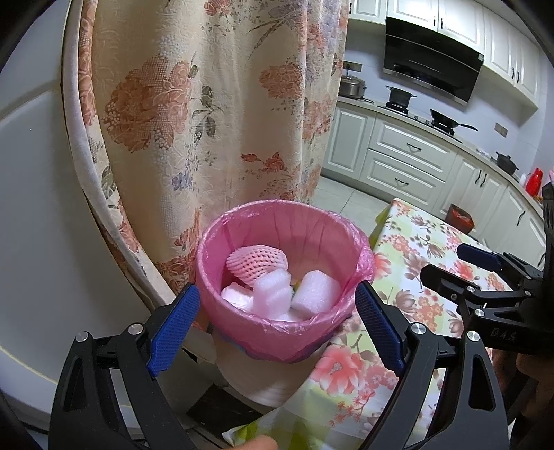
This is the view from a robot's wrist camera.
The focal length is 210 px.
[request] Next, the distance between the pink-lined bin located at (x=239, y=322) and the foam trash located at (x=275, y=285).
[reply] Approximately 10.0 centimetres
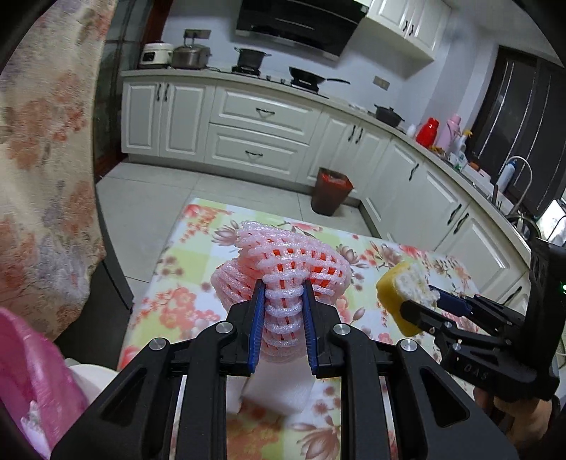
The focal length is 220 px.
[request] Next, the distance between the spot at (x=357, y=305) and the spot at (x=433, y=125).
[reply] Approximately 151.4 centimetres
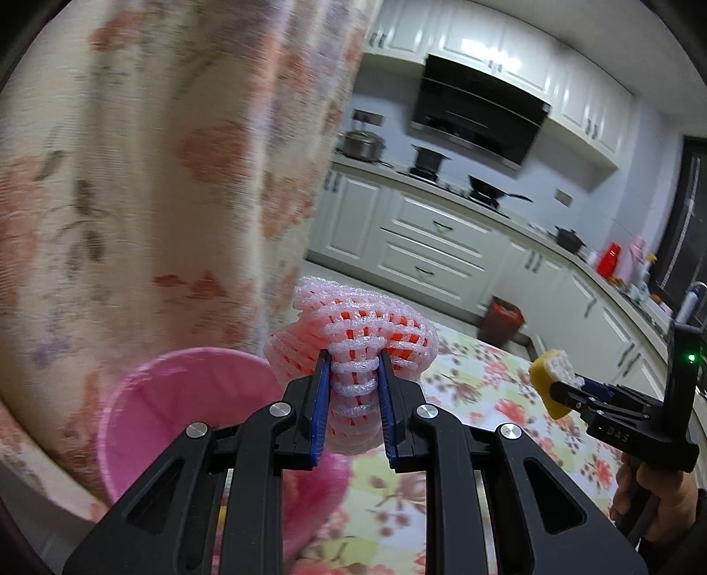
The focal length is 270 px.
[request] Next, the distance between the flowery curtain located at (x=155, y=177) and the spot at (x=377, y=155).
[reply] Approximately 178.3 centimetres
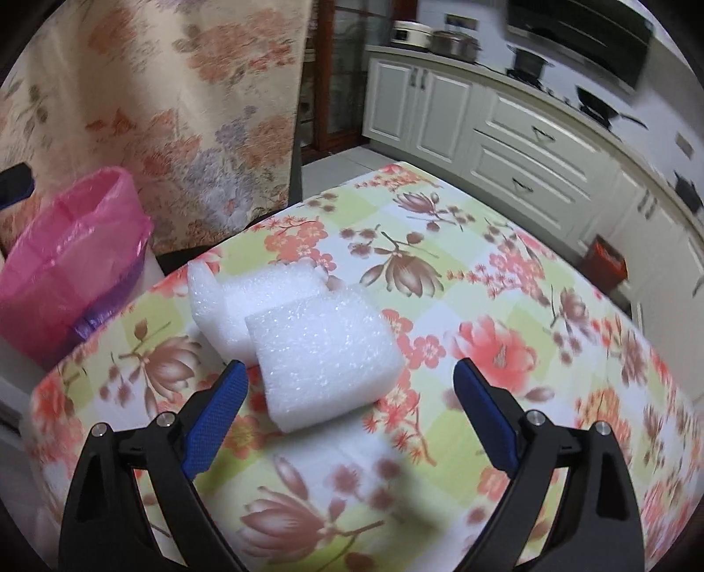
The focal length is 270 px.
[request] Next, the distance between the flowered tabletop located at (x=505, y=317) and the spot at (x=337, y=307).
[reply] Approximately 16.0 centimetres
